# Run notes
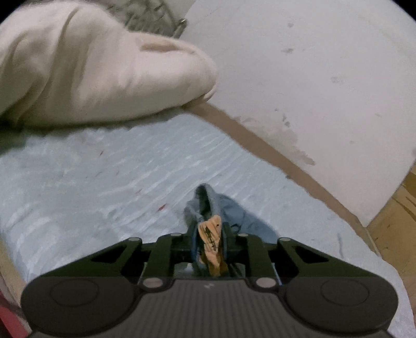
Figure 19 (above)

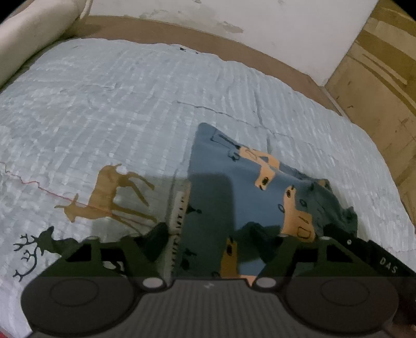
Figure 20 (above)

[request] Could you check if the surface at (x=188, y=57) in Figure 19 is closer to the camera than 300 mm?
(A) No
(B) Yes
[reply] (A) No
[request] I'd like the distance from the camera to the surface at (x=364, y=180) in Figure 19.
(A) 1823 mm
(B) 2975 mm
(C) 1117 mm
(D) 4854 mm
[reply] (C) 1117 mm
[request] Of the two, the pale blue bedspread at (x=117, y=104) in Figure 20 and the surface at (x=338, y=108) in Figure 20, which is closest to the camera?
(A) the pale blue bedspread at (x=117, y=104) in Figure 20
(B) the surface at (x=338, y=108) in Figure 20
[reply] (A) the pale blue bedspread at (x=117, y=104) in Figure 20
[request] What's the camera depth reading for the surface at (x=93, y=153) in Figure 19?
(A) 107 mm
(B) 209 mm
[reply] (B) 209 mm
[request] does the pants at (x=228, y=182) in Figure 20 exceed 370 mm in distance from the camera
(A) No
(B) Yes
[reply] (A) No
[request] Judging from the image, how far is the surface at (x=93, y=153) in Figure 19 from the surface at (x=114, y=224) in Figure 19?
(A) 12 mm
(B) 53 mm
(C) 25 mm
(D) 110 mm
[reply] (D) 110 mm
